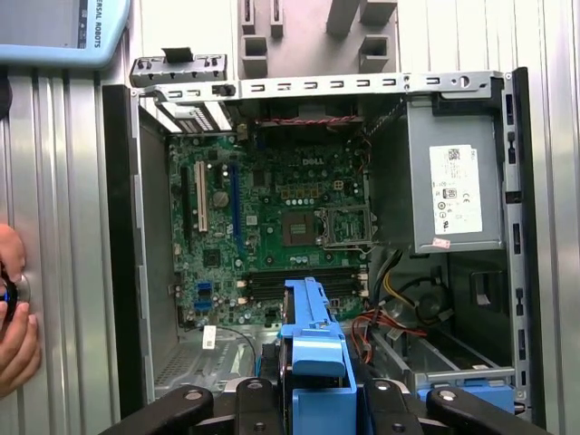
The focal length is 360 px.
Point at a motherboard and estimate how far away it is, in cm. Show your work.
Pixel: (266, 213)
Opposite edges: (172, 232), (373, 228)
Span in pixels = sqrt((373 - 172)^2 + (232 - 228)^2) = 201 px
Physical span: about 24.7 cm
Distance = focal length * physical span / span in pixels = 360 * 24.7 / 201 = 44.2 cm
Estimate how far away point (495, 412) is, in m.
0.10
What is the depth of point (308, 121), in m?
0.30
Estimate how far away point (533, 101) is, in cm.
48.1
